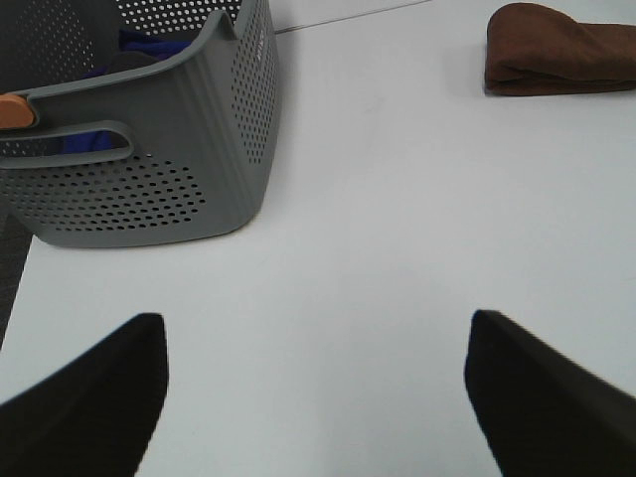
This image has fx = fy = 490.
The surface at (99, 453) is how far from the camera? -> about 86 mm
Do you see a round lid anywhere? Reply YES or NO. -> NO
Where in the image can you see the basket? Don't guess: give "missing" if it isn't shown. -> (190, 149)
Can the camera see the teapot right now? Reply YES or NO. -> NO
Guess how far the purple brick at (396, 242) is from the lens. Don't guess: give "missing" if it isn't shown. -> missing
